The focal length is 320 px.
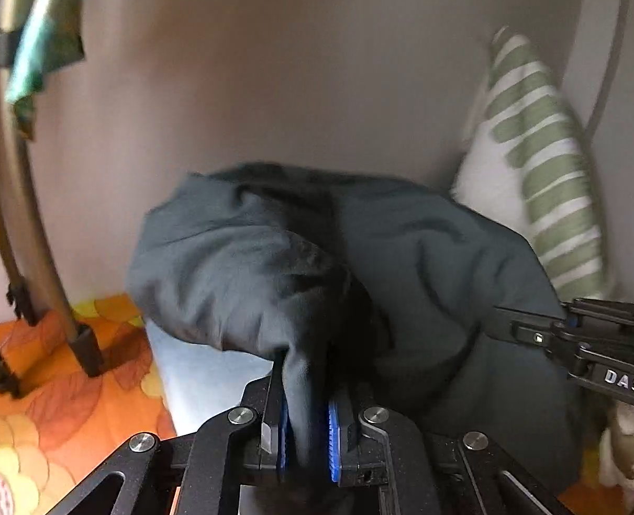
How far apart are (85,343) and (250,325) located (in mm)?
183

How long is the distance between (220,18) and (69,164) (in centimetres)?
15.7

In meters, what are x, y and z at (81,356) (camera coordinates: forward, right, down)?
(0.183, -0.174, 0.072)

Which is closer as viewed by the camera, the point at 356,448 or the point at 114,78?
the point at 356,448

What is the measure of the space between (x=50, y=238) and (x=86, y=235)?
0.04m

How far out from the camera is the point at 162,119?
0.693 feet

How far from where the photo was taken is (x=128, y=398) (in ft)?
0.65

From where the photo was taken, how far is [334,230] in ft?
0.52

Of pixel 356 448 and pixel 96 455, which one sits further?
pixel 96 455

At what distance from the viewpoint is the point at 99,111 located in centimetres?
17.6

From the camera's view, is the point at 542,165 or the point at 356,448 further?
the point at 542,165

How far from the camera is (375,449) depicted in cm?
6.4

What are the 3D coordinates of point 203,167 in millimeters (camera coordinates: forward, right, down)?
(260, -97, -78)

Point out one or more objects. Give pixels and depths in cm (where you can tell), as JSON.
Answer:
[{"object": "bed", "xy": [52, 418], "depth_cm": 15.6}, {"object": "rack legs", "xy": [26, 299]}, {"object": "dark pants", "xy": [292, 257]}, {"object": "green-striped pillow", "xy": [539, 167], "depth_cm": 35.2}]

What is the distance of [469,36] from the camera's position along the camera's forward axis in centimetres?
31.5

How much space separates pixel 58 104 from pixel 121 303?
7.54 inches

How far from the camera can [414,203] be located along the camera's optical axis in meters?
0.17

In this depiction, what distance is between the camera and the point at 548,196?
35.1 cm
